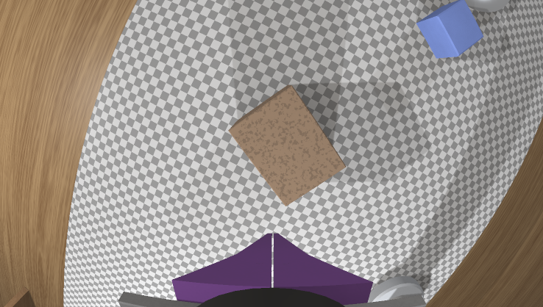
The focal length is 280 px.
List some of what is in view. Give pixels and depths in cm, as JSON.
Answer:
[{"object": "cube", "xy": [450, 29], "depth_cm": 21.7}, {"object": "box", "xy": [287, 145], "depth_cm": 23.1}]

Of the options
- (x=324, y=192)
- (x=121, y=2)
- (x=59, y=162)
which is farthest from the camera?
(x=59, y=162)

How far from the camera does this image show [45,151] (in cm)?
96.3

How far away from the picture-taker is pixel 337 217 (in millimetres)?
318

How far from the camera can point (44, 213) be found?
1.043 m

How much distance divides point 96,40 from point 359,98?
1.010 meters

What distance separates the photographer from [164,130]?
293mm

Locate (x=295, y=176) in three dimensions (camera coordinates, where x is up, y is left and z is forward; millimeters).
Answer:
(-20, -20, 238)

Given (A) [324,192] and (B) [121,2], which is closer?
(A) [324,192]

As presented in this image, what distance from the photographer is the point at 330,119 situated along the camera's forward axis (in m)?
0.289

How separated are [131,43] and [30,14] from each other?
45.86 inches

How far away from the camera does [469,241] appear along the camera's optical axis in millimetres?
331

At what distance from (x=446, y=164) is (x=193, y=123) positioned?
30.2 cm

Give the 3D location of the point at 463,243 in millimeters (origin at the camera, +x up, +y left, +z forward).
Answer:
(-135, -282, 332)

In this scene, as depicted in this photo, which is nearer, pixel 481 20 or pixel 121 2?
pixel 481 20

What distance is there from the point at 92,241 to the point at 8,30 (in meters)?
1.301

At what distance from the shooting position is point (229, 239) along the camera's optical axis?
12.85 inches

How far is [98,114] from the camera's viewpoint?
0.947ft
